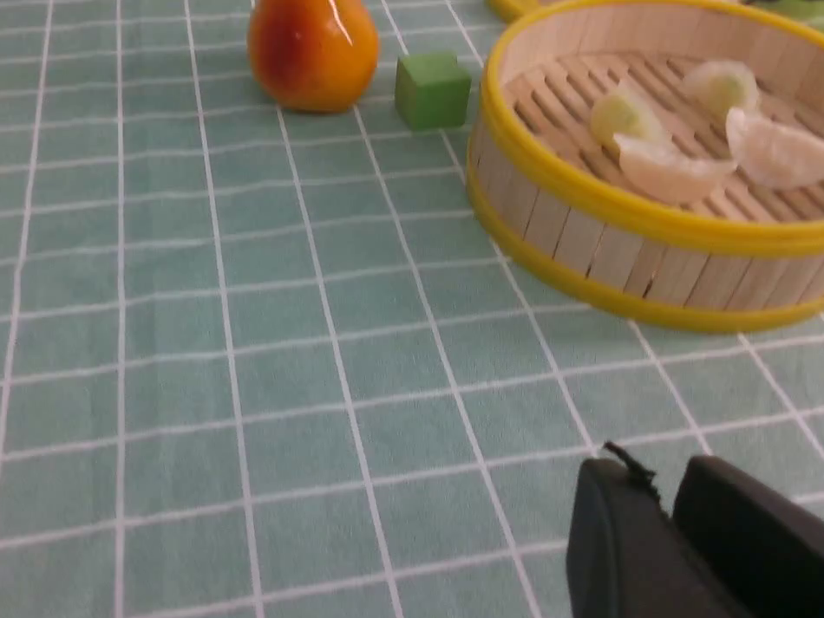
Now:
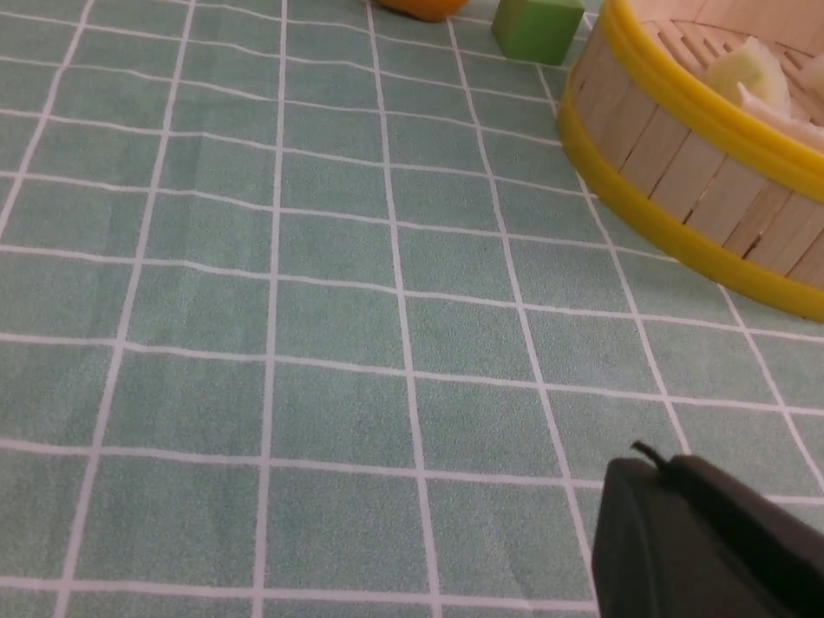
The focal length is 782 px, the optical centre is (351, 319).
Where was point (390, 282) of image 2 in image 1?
[340, 398]
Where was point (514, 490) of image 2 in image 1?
[470, 571]
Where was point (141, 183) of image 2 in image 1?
[110, 360]
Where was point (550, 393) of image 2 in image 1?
[490, 470]
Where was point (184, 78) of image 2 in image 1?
[127, 242]
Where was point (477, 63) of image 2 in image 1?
[386, 146]
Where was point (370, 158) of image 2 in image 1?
[304, 276]
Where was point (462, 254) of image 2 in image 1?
[398, 352]
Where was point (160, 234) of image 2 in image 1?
[134, 406]
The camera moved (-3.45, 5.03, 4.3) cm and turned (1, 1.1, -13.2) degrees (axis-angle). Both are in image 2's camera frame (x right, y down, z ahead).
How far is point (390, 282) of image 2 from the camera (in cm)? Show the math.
In image 1: (340, 398)
Lens distortion: small
Without the rotation = (340, 398) rotated by (-1, -1.1, 13.2) degrees = (306, 405)
Disparity in y = 405 - 282 = 123 px
Pixels from centre = 405 - 319 = 86 px
Depth = (focal length · move down - pixels from centre · move ahead) / disparity = (782 · 5.03 - 86 · 4.3) / 123 = (3933.46 - 369.8) / 123 = 3563.66 / 123 = 29.0 cm
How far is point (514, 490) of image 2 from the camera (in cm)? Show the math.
In image 1: (470, 571)
Lens distortion: small
Without the rotation = (470, 571) rotated by (-1, -1.1, 13.2) degrees = (393, 604)
Disparity in x = 393 - 514 = -121 px
Pixels from centre = 393 - 351 = 42 px
Depth = (focal length · move right - pixels from centre · move ahead) / disparity = (782 · (-3.45) - 42 · 4.3) / (-121) = (-2697.9 - 180.6) / (-121) = -2878.5 / (-121) = 23.8 cm
